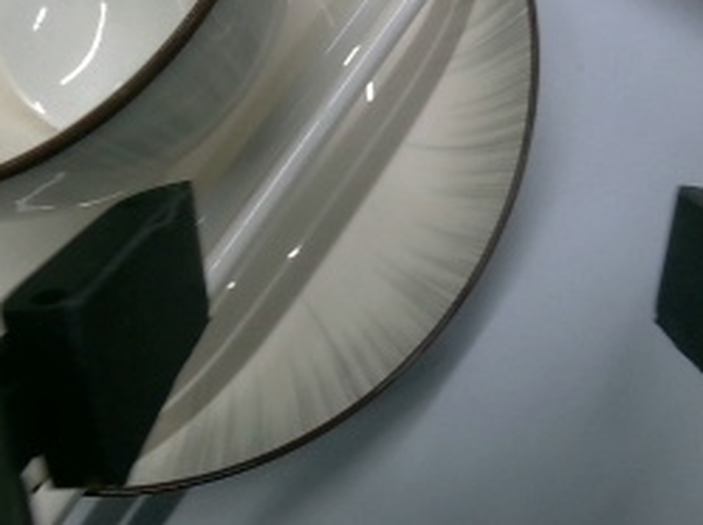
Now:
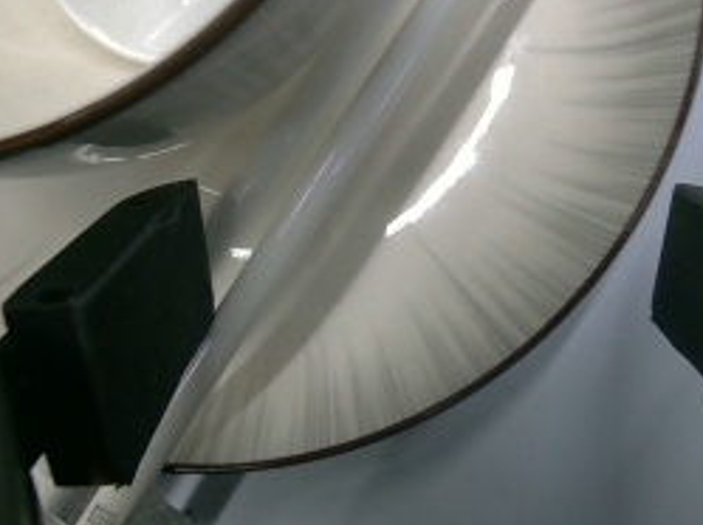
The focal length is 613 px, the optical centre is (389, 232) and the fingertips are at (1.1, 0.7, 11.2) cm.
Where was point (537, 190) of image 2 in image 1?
[403, 263]
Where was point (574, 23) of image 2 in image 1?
[446, 126]
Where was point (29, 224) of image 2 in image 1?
out of view
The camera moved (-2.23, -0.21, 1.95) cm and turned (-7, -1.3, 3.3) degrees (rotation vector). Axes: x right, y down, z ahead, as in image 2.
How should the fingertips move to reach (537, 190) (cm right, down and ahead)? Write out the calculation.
Match in image 1: (403, 263)
Lens distortion: small
Without the rotation = (403, 263) rotated by (7, 1.3, -3.3) degrees = (417, 187)
Shift in x = 417 - 537 = -120 px
Pixels from centre = 417 - 389 = 28 px
Depth = (focal length * move right - pixels from centre * move ahead) / shift = (613 * (-2.23) - 28 * 1.95) / (-120) = (-1366.99 - 54.6) / (-120) = -1421.59 / (-120) = 11.8 cm
Right of the camera = (x - centre x) * depth / focal length = (537 - 389) * 11.8 / 613 = 2.8 cm
Down from the camera = (y - centre y) * depth / focal length = (190 - 232) * 11.8 / 613 = -0.8 cm
From the fingertips = (right, down, depth) - fingertips = (2.8, -0.8, 11.8) - (1.1, 0.7, 11.2) = (1.7, -1.5, 0.6) cm
Between the fingers? maybe
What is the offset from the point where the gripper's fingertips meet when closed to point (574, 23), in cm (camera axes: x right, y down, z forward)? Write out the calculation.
Match in image 1: (446, 126)
Lens distortion: small
Without the rotation = (446, 126) rotated by (7, 1.3, -3.3) degrees = (453, 43)
Shift in x = 453 - 574 = -121 px
Pixels from centre = 453 - 389 = 64 px
Depth = (focal length * move right - pixels from centre * move ahead) / shift = (613 * (-2.23) - 64 * 1.95) / (-121) = (-1366.99 - 124.8) / (-121) = -1491.79 / (-121) = 12.3 cm
Right of the camera = (x - centre x) * depth / focal length = (574 - 389) * 12.3 / 613 = 3.7 cm
Down from the camera = (y - centre y) * depth / focal length = (23 - 232) * 12.3 / 613 = -4.2 cm
From the fingertips = (right, down, depth) - fingertips = (3.7, -4.2, 12.3) - (1.1, 0.7, 11.2) = (2.6, -4.9, 1.1) cm
Between the fingers? no
